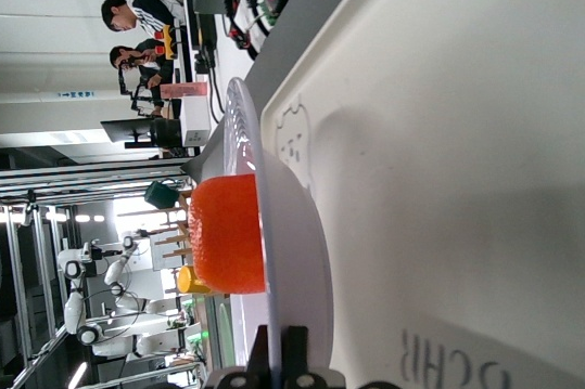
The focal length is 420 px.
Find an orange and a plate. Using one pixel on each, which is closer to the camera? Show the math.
Orange: at (223, 215), depth ≈ 18.9 cm
Plate: at (294, 249), depth ≈ 15.1 cm
Depths: 15.1 < 18.9
Answer: plate
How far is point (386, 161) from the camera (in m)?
0.227
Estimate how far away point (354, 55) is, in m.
0.246
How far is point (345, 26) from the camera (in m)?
0.247
